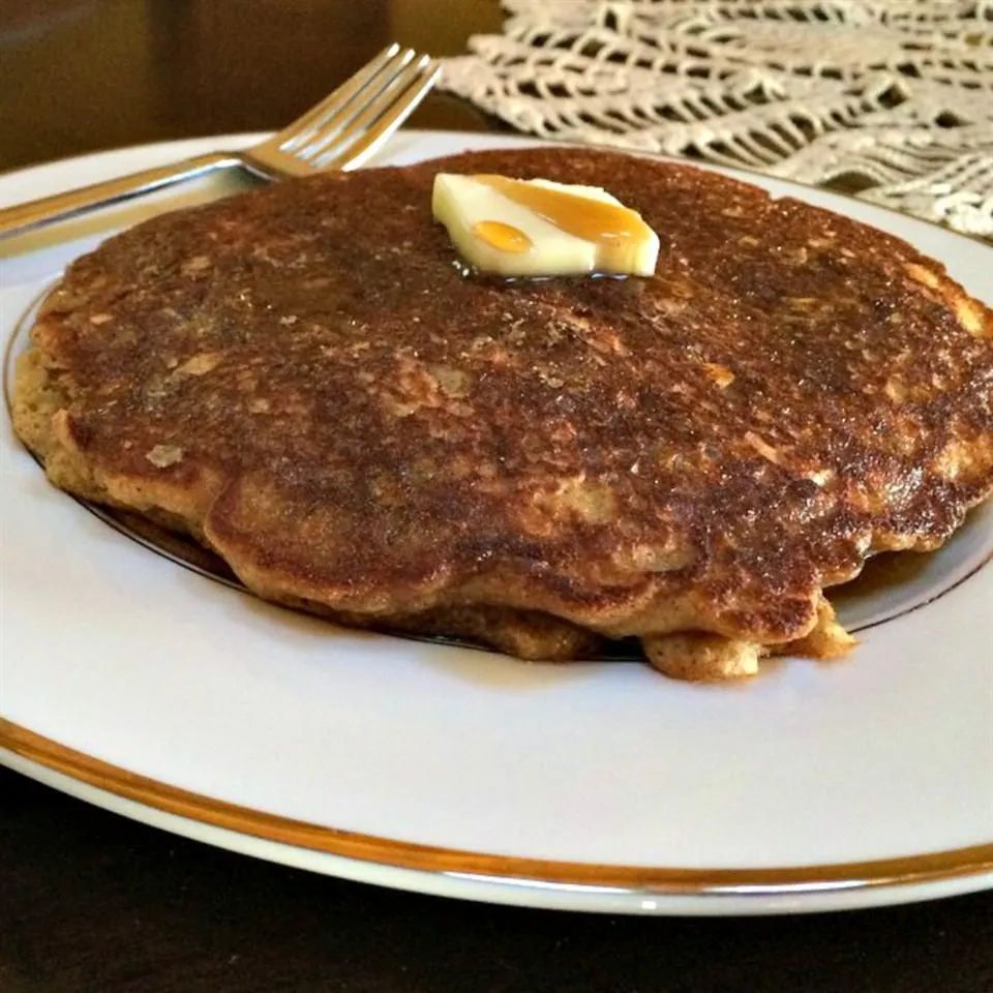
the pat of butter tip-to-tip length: 1.3 inches
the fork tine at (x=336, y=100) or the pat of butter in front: the pat of butter
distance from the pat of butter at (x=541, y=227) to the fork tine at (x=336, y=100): 4.5 inches
